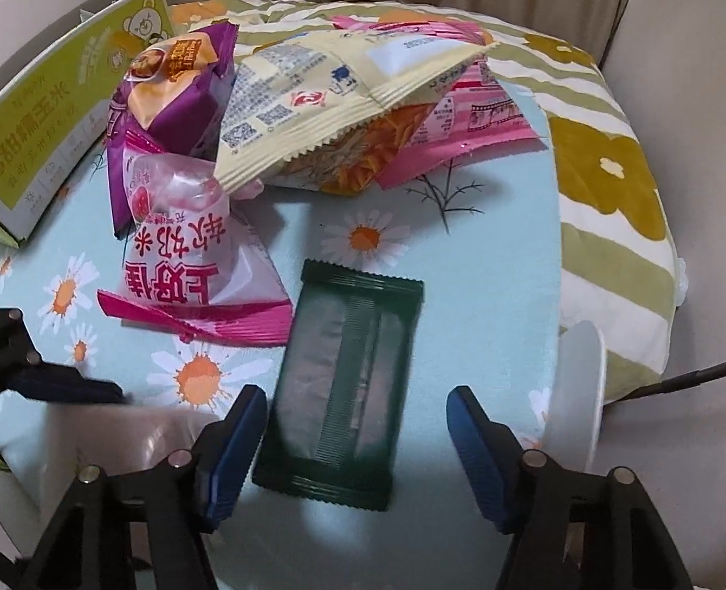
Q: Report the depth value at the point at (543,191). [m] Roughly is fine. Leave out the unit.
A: 0.16
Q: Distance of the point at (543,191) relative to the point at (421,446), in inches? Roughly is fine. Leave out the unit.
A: 6
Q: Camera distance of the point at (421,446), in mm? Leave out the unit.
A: 113
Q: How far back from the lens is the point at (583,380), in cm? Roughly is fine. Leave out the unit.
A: 9
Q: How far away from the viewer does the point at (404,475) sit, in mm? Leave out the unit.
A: 109
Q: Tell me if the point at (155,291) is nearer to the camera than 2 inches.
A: nope
